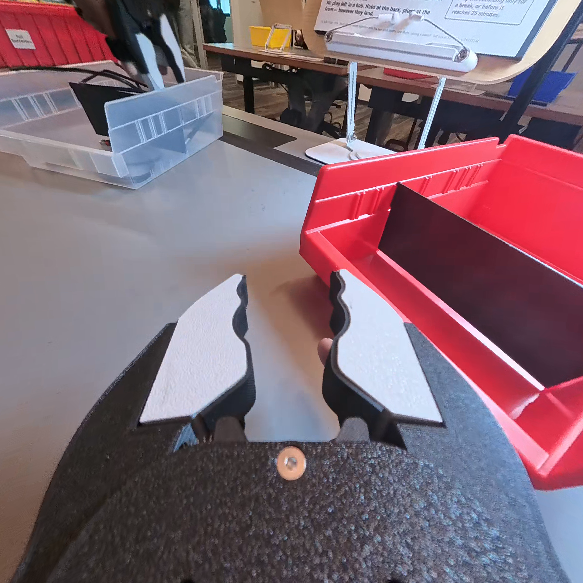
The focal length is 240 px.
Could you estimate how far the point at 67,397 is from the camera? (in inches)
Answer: 6.4 in.
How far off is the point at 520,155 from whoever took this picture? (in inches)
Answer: 11.2 in.
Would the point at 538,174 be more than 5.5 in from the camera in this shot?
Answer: Yes.
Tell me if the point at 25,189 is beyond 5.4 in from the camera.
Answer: Yes.
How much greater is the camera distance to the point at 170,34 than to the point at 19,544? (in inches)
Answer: 10.3 in.
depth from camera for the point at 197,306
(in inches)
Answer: 4.0 in.
